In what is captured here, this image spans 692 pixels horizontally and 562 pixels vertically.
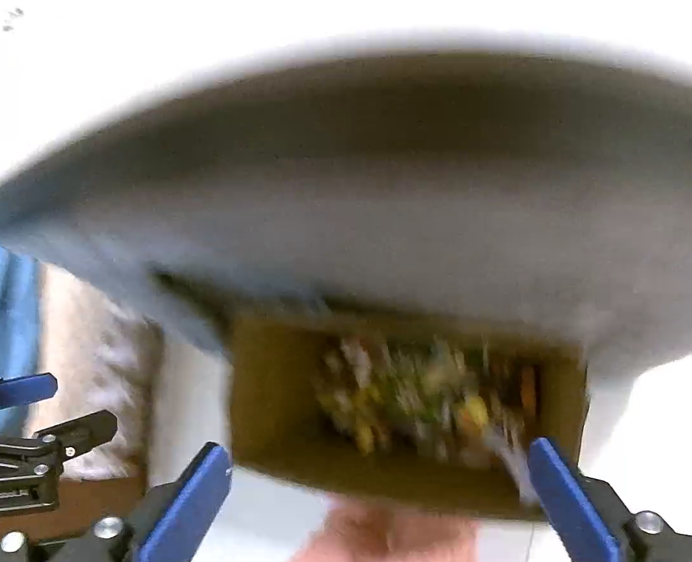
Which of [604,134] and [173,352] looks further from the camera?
[173,352]

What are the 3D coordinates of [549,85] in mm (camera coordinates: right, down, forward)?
(43, -45, 71)

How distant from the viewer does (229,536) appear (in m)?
0.750

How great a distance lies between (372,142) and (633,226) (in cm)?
10.1

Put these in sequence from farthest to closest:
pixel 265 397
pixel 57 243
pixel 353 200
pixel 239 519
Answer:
pixel 239 519 > pixel 265 397 > pixel 57 243 > pixel 353 200

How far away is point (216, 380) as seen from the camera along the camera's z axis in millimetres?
865

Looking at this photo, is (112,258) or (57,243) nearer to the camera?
(57,243)

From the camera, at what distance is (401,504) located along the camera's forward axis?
1.100 ft

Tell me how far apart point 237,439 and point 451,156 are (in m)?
0.418

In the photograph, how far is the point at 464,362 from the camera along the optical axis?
54.5cm

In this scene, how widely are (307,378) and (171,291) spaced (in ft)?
0.905

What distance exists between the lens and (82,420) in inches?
6.37

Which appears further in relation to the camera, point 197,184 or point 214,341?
point 214,341

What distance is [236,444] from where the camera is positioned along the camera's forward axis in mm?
421

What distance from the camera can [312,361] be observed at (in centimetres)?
61.1

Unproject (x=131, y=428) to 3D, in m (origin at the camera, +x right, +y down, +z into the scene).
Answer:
(-0.521, 0.329, 0.787)

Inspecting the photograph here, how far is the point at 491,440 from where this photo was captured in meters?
0.470

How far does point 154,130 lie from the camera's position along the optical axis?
112mm

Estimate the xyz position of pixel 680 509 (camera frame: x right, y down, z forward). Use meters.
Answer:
(0.654, 0.422, 0.454)

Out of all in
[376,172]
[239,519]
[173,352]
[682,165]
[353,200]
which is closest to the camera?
[682,165]

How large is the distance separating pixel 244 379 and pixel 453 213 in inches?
14.61

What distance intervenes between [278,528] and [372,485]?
489mm

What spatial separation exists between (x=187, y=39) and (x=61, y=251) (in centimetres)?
29.6
